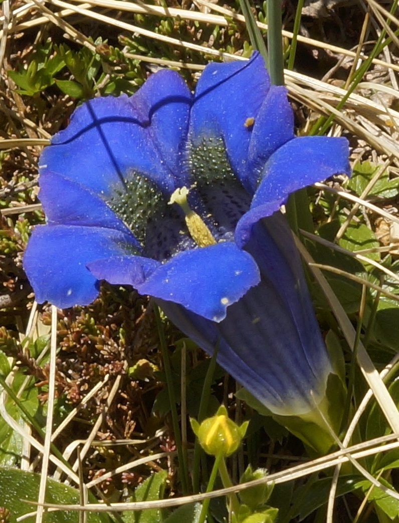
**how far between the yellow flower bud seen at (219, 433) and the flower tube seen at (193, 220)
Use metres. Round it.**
about 0.04 metres

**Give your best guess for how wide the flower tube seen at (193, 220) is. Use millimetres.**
about 49 millimetres

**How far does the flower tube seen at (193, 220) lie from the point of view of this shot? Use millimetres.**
about 160 millimetres

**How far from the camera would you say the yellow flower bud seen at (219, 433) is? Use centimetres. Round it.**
about 14 centimetres

